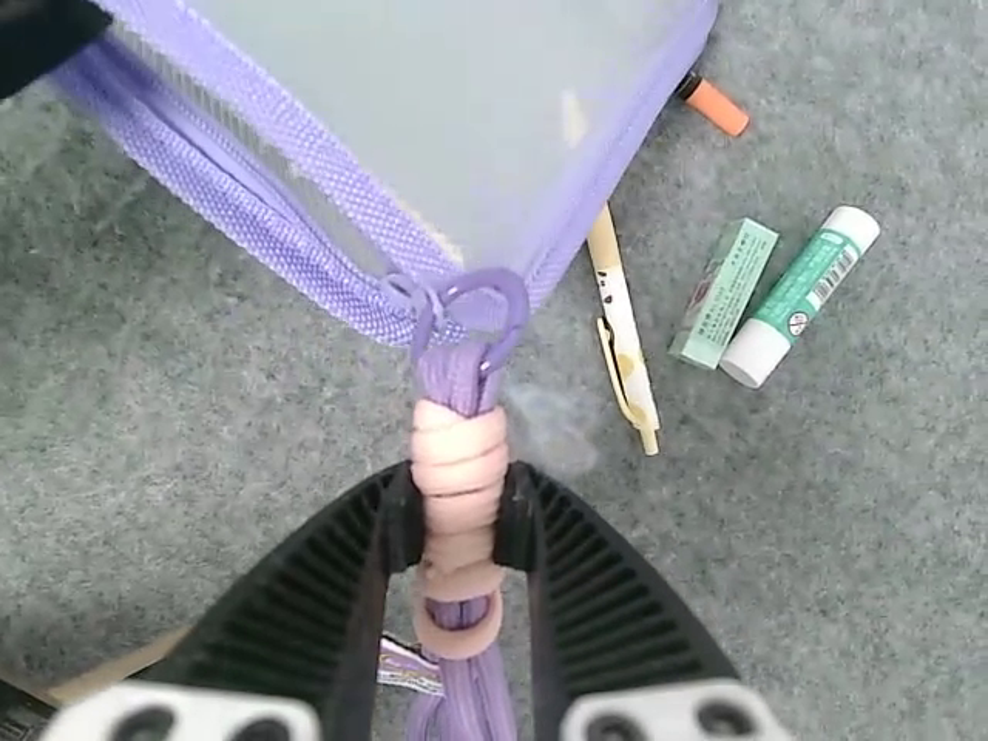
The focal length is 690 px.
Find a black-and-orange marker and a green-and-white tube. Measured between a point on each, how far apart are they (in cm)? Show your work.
Black-and-orange marker: at (695, 91), depth ≈ 27.6 cm
Green-and-white tube: at (849, 230), depth ≈ 28.6 cm
Difference across the image ≈ 8.4 cm
Depth difference = 28.6 − 27.6 = 1.0 cm
Total distance = √(difference across the image² + depth difference²) = √(8.4² + 1.0²) = 8.5 cm
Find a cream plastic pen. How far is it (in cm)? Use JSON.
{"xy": [619, 331], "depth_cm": 27.9}
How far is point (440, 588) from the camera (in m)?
0.127
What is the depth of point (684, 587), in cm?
29.5
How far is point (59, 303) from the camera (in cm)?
24.3
